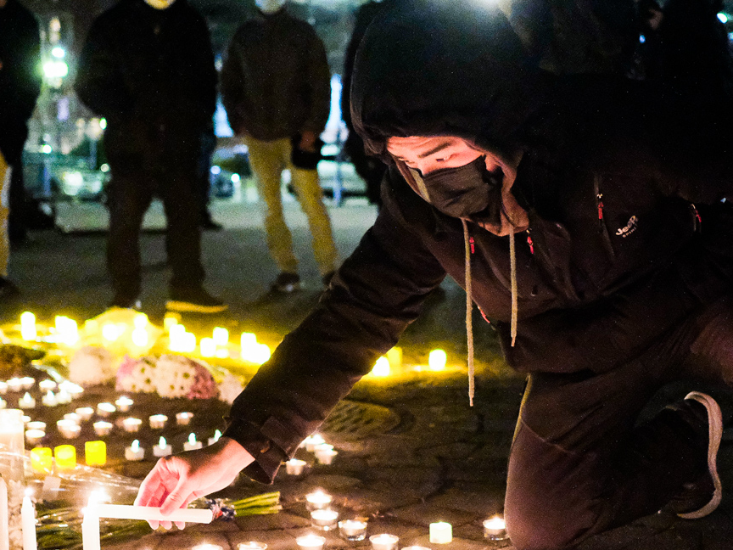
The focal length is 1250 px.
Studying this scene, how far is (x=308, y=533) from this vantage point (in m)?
3.95

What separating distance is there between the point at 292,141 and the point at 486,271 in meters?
5.83

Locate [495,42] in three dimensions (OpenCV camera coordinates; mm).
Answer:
(286, -514, 2798)

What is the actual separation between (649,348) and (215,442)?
49.4 inches

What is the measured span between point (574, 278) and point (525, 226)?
0.25 m

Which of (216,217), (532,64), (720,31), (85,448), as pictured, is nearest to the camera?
(532,64)

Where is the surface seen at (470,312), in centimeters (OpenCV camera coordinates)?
(28, 10, 339)

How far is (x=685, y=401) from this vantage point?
12.6 feet

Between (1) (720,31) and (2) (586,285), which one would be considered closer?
(2) (586,285)

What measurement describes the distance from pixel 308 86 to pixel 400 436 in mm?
4248

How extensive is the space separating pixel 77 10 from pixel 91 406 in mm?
57169

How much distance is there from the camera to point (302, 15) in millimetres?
30432

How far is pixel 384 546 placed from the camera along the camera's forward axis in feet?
12.3

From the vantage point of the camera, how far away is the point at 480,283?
3299 mm

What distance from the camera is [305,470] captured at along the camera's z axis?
466 cm

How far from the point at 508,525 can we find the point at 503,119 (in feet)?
4.46

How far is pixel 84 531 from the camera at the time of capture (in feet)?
9.11

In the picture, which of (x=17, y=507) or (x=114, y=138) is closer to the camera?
(x=17, y=507)

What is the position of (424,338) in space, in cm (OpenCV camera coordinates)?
(34, 37, 740)

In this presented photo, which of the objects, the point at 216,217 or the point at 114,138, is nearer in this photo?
the point at 114,138

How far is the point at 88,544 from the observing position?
2.84 meters

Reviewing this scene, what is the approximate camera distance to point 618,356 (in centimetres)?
338

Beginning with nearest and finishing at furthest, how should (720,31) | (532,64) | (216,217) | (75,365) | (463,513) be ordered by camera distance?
(532,64)
(463,513)
(75,365)
(720,31)
(216,217)
